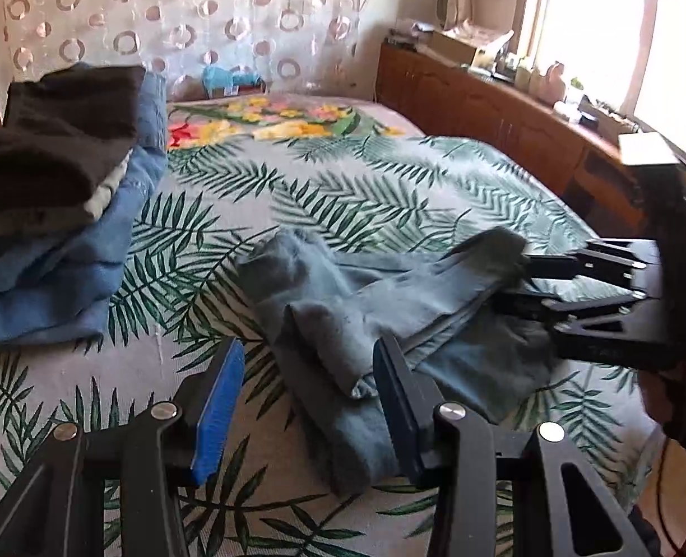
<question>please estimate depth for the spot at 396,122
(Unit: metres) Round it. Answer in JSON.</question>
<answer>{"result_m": 1.4}</answer>
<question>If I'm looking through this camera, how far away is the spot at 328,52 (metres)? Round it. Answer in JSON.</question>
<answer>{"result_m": 1.9}</answer>
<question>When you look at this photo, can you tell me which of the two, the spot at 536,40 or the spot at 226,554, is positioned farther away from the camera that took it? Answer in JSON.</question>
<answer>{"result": "spot at 536,40"}</answer>
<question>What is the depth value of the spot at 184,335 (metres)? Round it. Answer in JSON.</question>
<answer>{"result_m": 0.2}</answer>
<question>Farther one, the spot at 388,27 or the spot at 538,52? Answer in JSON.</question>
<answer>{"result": "spot at 388,27"}</answer>
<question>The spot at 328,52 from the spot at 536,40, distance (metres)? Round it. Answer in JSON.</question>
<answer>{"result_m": 1.4}</answer>
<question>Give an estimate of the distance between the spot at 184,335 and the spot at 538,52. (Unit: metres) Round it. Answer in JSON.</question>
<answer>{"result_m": 2.4}</answer>
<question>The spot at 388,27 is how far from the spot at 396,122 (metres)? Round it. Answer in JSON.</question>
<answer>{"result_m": 1.1}</answer>
